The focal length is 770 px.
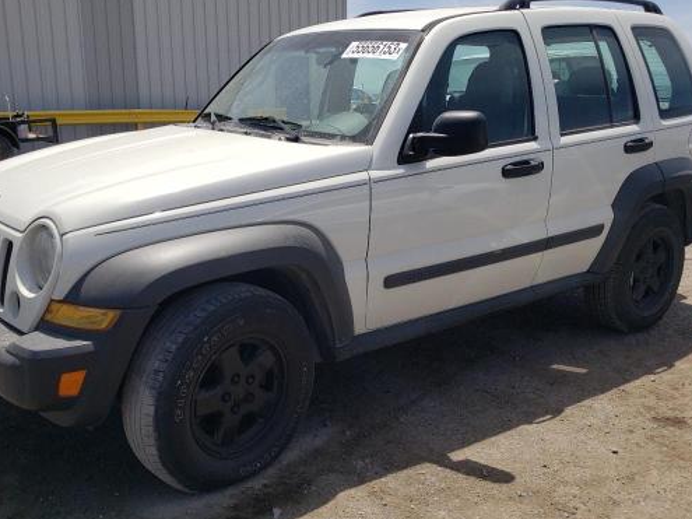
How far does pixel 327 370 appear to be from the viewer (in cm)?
432

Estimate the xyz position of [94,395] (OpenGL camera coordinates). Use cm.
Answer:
(-89, -48, -267)

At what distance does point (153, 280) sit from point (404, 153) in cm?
129

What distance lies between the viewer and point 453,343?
4756 millimetres

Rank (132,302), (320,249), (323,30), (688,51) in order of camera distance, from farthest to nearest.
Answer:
(688,51)
(323,30)
(320,249)
(132,302)

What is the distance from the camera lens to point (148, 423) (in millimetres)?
2767

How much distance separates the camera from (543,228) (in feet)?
13.3

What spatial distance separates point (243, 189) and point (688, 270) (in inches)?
194

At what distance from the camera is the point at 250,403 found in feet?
10.2

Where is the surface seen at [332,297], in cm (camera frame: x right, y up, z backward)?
(-6, -16, -320)

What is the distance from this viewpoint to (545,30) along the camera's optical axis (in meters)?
4.11

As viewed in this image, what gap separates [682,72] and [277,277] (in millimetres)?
3231

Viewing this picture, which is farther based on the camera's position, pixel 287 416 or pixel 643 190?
pixel 643 190

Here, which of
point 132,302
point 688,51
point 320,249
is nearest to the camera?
point 132,302

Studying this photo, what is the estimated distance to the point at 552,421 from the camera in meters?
3.77

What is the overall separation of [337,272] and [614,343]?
2.36 metres

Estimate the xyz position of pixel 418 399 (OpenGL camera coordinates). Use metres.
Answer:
(0.37, -0.72, -3.98)

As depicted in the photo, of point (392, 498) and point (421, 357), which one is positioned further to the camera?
point (421, 357)

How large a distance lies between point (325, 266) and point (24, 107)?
40.7 feet

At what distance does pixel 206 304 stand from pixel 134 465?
3.03ft

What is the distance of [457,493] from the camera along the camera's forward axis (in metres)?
3.12

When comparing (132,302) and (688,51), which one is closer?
(132,302)

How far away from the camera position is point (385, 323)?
3.52m
